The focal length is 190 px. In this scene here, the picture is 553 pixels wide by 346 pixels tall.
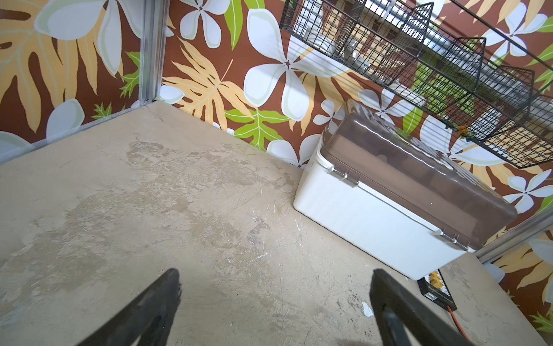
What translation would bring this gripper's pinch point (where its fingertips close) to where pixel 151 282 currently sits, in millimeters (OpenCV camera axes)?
(-144, 71, 133)

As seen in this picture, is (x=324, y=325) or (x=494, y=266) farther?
(x=494, y=266)

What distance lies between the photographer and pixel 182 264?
0.255 meters

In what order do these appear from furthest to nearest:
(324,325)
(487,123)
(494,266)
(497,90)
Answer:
1. (494,266)
2. (487,123)
3. (497,90)
4. (324,325)

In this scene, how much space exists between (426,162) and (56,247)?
507mm

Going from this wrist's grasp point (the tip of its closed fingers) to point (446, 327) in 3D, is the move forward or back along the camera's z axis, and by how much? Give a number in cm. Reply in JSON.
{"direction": "back", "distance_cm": 3.3}

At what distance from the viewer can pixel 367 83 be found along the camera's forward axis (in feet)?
1.591

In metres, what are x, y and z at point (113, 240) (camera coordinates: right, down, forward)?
(-0.201, 0.082, 0.241)

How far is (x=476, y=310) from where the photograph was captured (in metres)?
0.446

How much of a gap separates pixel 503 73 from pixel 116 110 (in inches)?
35.00

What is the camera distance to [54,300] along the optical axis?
18.5cm

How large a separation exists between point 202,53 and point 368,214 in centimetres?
52.9

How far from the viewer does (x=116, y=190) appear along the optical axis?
290 millimetres

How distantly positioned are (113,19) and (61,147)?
25.7 cm

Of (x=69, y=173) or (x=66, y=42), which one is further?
(x=66, y=42)

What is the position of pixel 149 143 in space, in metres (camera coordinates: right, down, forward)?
(-0.253, -0.050, 0.391)

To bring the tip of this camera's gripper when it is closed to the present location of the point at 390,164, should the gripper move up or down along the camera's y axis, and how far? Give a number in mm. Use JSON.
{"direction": "up", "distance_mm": 60}

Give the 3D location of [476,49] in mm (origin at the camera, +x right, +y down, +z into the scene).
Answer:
(418, -234, 401)

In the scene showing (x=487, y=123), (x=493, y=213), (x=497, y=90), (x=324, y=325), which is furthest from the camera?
(x=487, y=123)

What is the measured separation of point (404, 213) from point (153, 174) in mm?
452

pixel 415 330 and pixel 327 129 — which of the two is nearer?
pixel 415 330

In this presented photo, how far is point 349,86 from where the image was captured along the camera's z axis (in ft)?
1.619

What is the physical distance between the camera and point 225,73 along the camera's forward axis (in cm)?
51.4

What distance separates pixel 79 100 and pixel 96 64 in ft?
0.244

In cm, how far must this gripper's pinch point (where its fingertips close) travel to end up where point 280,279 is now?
22.9

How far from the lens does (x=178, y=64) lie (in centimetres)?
51.8

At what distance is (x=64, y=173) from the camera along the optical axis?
0.903ft
